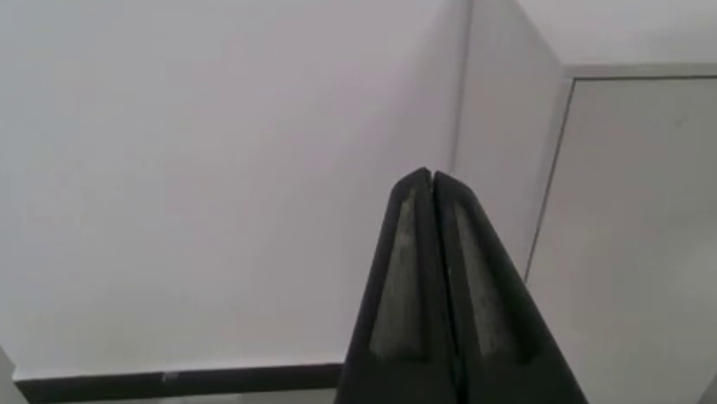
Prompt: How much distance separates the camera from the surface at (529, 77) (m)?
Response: 0.374 meters

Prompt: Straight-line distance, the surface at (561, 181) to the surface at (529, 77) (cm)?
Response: 7.3 centimeters

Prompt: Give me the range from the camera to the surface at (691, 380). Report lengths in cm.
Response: 54.7 centimeters

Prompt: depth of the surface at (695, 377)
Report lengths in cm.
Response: 54.2 centimeters

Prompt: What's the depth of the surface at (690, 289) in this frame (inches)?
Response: 17.8 inches

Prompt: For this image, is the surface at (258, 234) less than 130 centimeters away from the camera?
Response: yes

